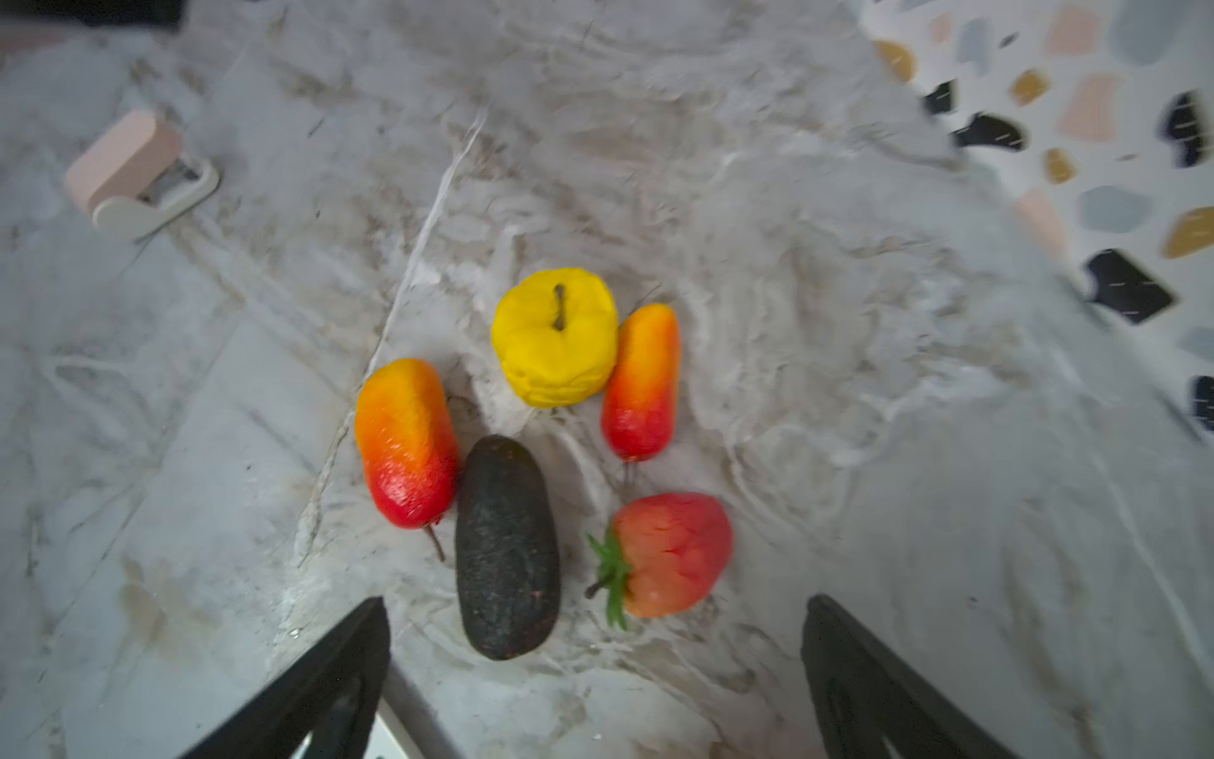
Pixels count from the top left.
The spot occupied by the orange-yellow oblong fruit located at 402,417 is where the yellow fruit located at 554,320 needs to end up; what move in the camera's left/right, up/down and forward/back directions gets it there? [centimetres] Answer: 7 cm to the left, 4 cm down, 1 cm back
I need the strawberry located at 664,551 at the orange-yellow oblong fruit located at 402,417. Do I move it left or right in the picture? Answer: left
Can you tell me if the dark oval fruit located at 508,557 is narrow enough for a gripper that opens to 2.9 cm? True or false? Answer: false
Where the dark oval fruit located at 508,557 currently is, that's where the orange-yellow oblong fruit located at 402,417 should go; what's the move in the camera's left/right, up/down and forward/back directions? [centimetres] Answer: 5 cm to the right, 6 cm down, 2 cm back
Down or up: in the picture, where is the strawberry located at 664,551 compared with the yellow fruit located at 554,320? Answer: down
